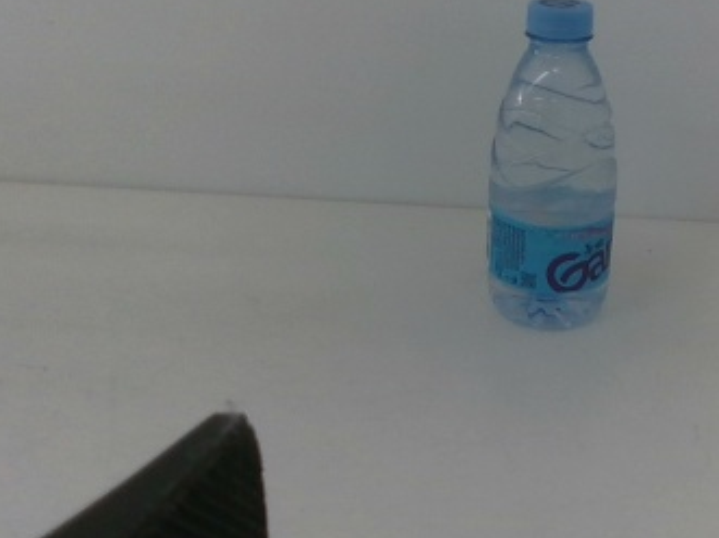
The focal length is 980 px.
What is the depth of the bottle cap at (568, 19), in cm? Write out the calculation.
Physical size ≈ 3.1 cm
Edge pixels: (526, 19), (591, 19)
Apparent size = 591 - 526 = 65 px
Depth = focal length · physical size / apparent size = 980 · 3.1 / 65 = 46.7 cm
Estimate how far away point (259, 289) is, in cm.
54.4
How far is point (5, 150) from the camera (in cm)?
65.6
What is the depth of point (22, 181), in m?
0.666
